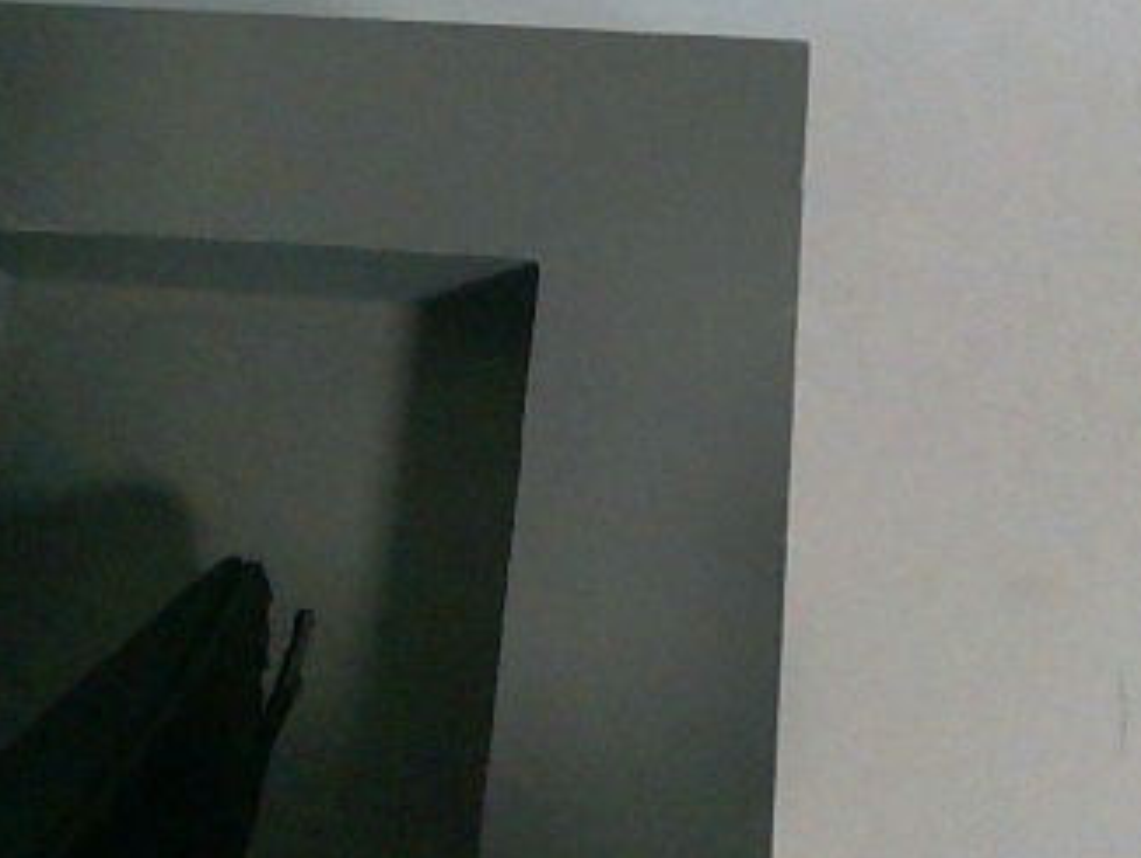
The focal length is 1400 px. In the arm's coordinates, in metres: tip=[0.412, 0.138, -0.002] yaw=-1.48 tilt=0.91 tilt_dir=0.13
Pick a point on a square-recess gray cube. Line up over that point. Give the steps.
Square-recess gray cube: at (631, 460)
Spot straight below the gripper: (771, 582)
Error right in the picture ~ -0.011 m
Error up in the picture ~ 0.009 m
Picture right, in the arm's axes = (cos(yaw), sin(yaw)) = (cos(-1.48), sin(-1.48)) = (0.091, -0.996)
Picture up, in the arm's axes = (-sin(yaw), cos(yaw)) = (0.996, 0.091)
Move = error right * picture right + error up * picture up = -0.011 * (0.091, -0.996) + 0.009 * (0.996, 0.091) = (0.008, 0.012) m
Target = tip + move = (0.412, 0.138) + (0.008, 0.012) = (0.420, 0.150) m
Distance to move = sqrt(0.008**2 + 0.012**2) = 0.014 m
Lined up before the move (within 0.02 m)? 0.014 < 0.02, so yes
